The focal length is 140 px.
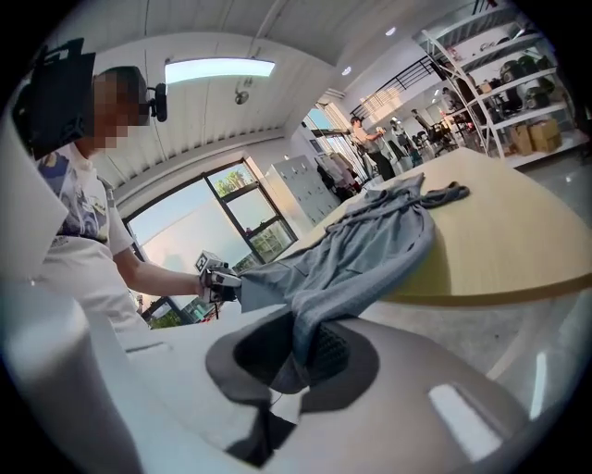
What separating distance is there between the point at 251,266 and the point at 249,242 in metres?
0.46

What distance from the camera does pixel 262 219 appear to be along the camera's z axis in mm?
2799

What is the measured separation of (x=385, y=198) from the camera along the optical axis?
0.49m

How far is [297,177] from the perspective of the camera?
250.3cm

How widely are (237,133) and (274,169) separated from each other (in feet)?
3.90

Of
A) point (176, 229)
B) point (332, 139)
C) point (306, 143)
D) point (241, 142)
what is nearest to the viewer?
point (176, 229)

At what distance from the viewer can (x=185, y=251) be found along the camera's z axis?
2.01m

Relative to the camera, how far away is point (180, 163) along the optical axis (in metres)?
1.75

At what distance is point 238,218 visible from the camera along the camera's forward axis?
8.351 feet

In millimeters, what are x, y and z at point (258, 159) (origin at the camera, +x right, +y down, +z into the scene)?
(-809, -1615, 2640)

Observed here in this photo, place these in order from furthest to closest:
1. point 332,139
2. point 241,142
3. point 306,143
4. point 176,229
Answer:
point 332,139 → point 306,143 → point 241,142 → point 176,229

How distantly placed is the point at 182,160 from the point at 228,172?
3.147ft

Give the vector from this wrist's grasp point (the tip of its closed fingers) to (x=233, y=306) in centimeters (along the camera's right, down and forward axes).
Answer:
(-99.3, 104.2, 183.9)

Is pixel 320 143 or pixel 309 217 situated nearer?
pixel 309 217

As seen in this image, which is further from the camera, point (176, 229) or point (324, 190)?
point (324, 190)

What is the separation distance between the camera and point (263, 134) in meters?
2.68

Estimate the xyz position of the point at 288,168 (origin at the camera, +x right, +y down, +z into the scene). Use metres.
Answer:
(-0.171, -1.282, 2.432)

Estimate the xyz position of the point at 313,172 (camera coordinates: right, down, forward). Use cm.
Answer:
(32.9, -134.3, 274.5)

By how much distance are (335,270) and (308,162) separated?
2.98m

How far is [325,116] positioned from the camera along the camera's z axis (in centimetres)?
494.6

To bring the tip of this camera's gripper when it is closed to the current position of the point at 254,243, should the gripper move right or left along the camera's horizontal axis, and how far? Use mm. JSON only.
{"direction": "left", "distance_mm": 820}

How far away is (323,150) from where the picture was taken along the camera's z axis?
3.77m

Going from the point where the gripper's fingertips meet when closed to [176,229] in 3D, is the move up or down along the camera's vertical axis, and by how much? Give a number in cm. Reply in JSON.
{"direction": "up", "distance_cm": 19.1}

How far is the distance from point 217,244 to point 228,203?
818 millimetres

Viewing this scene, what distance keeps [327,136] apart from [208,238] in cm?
525.2

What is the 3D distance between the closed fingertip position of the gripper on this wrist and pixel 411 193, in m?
0.55
